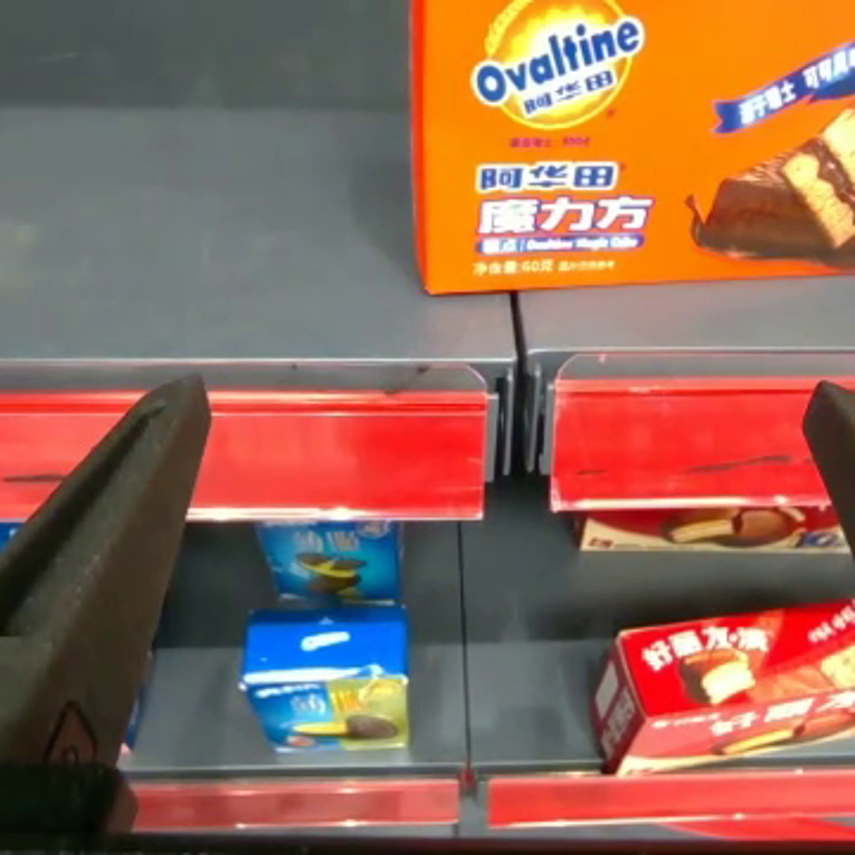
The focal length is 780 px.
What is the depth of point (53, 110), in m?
0.303
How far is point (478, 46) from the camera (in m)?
0.182
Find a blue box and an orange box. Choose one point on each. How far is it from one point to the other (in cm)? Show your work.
Blue box: pixel (326, 656), depth: about 45.2 cm
Orange box: pixel (663, 141), depth: about 20.5 cm
Offset across the image: about 24.6 cm
Depth offset = 45.2 - 20.5 = 24.7 cm
Total distance = sqrt(offset across the image^2 + depth offset^2) = sqrt(24.6^2 + 24.7^2) = 34.9 cm
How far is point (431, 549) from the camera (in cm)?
63.0
